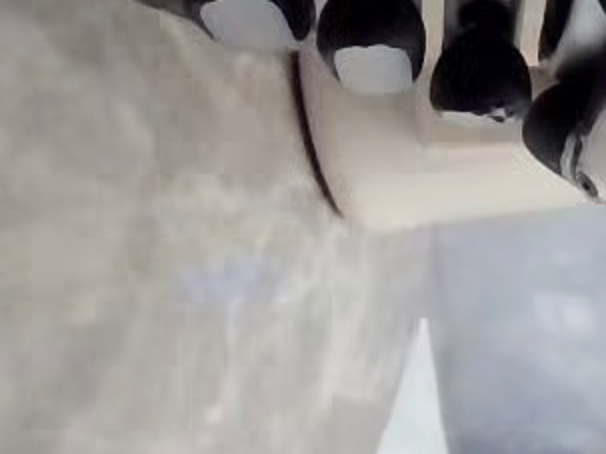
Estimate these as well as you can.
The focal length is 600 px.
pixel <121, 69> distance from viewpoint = 0.08 metres
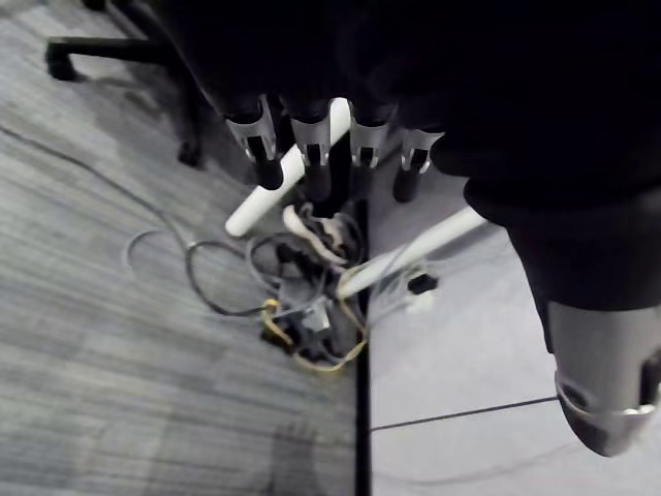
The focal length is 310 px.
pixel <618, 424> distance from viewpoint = 0.08 metres
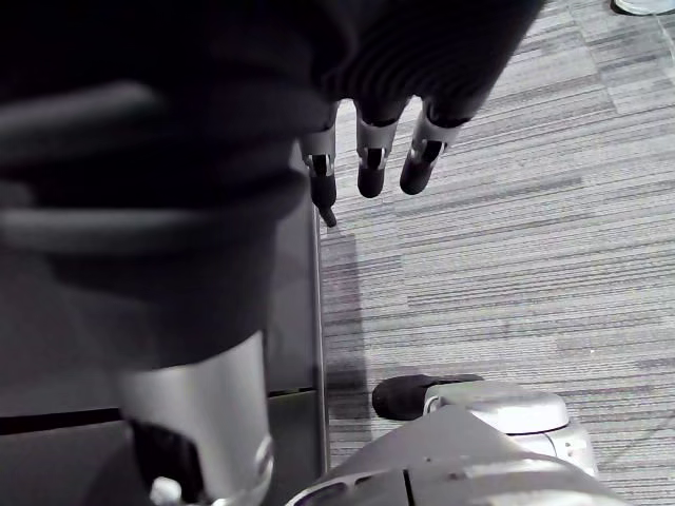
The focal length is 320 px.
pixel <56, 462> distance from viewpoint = 0.11 metres
